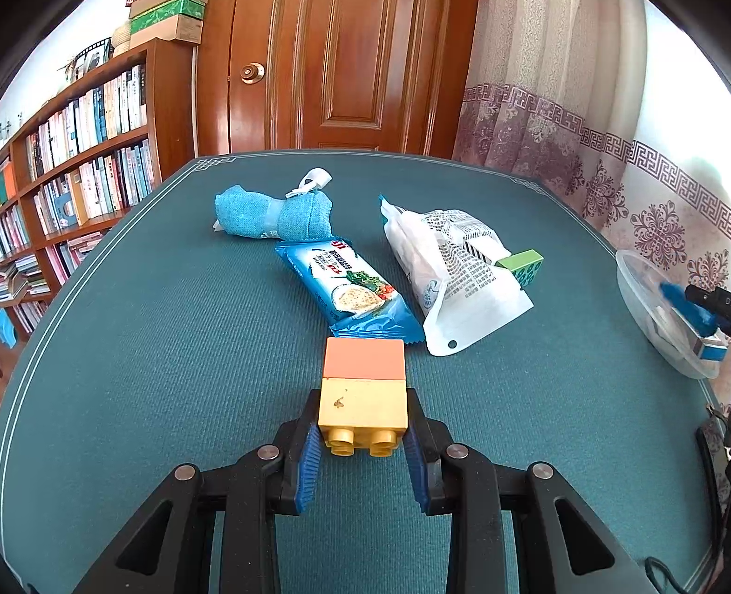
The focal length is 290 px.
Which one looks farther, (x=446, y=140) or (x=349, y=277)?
(x=446, y=140)

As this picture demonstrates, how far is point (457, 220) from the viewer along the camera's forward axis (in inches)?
9.87

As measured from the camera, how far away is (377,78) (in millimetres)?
684

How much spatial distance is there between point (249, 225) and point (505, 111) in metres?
0.566

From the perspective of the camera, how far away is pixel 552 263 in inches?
10.69

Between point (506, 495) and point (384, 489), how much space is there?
0.211 feet

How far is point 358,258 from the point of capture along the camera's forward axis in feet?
0.640

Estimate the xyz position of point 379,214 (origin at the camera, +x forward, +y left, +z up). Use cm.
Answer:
(29.7, -1.4, 8.9)

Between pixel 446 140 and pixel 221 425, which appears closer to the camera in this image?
pixel 221 425

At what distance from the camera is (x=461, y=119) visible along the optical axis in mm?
713

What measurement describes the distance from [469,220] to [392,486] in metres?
0.232

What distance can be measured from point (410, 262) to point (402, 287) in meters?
0.026

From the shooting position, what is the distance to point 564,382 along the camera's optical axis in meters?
0.155

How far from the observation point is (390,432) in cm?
9.1

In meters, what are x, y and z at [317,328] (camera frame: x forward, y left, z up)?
(0.172, 0.029, -0.019)

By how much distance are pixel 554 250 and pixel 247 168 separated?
1.502 feet

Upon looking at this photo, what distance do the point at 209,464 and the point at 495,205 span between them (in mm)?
432

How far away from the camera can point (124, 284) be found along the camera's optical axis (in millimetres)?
186

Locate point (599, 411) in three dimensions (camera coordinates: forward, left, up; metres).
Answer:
(0.137, -0.163, -0.074)

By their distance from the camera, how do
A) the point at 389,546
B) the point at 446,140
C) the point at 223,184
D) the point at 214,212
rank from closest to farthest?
the point at 389,546, the point at 214,212, the point at 223,184, the point at 446,140

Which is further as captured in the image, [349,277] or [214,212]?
[214,212]

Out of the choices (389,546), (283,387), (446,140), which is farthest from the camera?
(446,140)

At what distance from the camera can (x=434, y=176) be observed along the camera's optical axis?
0.425 m
